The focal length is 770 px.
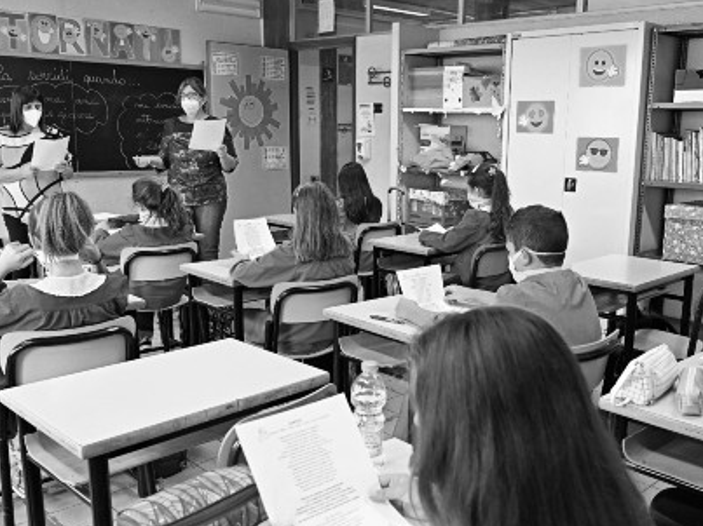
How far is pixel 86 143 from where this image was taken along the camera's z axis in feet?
23.5

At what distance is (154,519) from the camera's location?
1257 mm

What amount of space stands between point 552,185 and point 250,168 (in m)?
3.80

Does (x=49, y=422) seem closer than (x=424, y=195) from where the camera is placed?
Yes

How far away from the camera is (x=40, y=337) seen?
2.27m

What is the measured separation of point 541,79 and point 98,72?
157 inches

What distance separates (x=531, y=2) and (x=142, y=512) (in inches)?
226

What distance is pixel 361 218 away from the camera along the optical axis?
16.5ft

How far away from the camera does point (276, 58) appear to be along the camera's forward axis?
27.3 ft

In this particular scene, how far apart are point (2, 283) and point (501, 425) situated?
220 centimetres

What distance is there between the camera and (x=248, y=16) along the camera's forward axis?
26.6ft

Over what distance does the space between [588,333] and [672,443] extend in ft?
1.47

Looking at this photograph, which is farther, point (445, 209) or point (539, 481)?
point (445, 209)

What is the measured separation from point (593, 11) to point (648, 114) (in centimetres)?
107

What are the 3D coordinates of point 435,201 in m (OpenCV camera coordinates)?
(0.71, -0.52, 6.46)

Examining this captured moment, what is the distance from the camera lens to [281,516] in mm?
1202

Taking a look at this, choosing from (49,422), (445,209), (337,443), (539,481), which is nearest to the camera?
(539,481)

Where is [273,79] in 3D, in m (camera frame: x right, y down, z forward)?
(-0.83, -1.96, 8.35)

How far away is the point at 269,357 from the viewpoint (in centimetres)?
219

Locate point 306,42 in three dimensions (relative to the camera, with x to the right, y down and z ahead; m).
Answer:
(-0.47, -2.33, 8.26)

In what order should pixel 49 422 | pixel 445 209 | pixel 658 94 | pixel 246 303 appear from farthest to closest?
1. pixel 445 209
2. pixel 658 94
3. pixel 246 303
4. pixel 49 422

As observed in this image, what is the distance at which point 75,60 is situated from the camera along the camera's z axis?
276 inches
